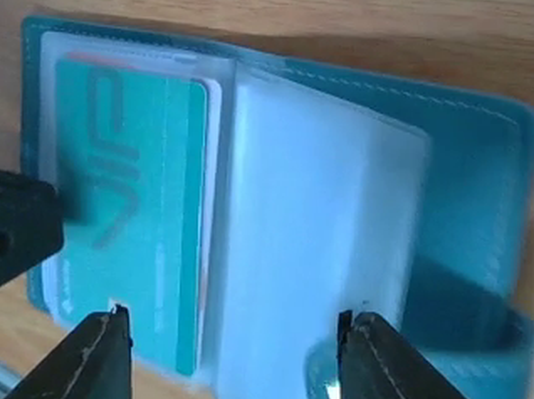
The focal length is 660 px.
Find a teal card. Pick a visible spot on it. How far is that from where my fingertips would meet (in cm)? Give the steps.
Where the fingertips would meet: at (234, 347), depth: about 9.5 cm
Teal card: at (131, 126), depth: about 18.1 cm
Forward = object depth - fingertip depth = 18.1 - 9.5 = 8.6 cm
Right of the fingertips: about -2.8 cm
Down from the fingertips: about -3.0 cm
Distance = sqrt(forward^2 + right^2 + down^2) = sqrt(8.6^2 + (-2.8)^2 + (-3.0)^2) = 9.5 cm
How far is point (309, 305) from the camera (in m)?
0.149
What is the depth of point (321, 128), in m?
0.144
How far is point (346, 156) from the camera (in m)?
0.139
